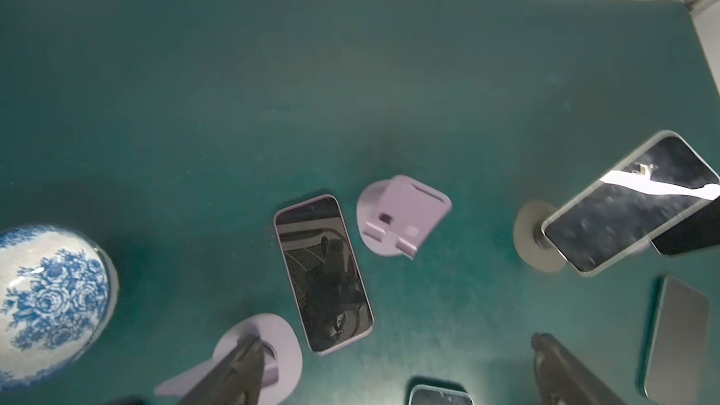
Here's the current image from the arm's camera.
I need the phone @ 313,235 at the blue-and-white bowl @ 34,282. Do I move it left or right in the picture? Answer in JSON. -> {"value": "left"}
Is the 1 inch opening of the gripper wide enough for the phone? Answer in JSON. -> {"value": false}
